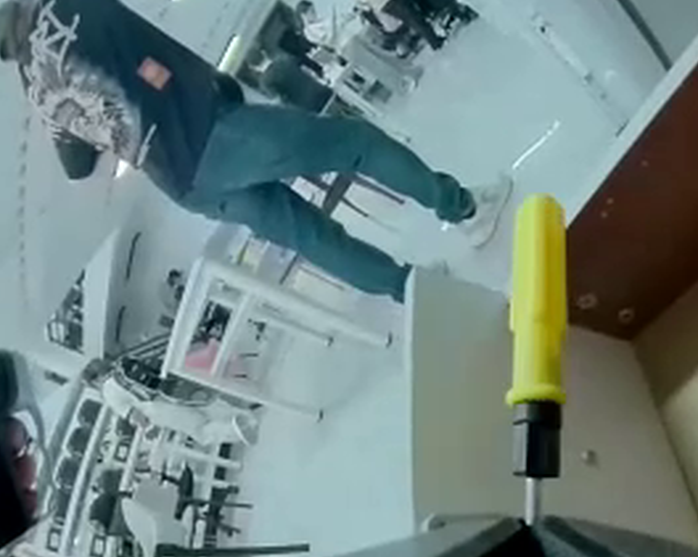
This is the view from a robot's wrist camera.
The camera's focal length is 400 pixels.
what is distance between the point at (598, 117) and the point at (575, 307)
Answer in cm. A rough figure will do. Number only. 116
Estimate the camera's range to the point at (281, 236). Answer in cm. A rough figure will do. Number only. 130
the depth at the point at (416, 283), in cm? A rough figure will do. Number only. 20
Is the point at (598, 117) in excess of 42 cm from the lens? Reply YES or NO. YES
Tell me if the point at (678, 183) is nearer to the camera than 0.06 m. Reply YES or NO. NO
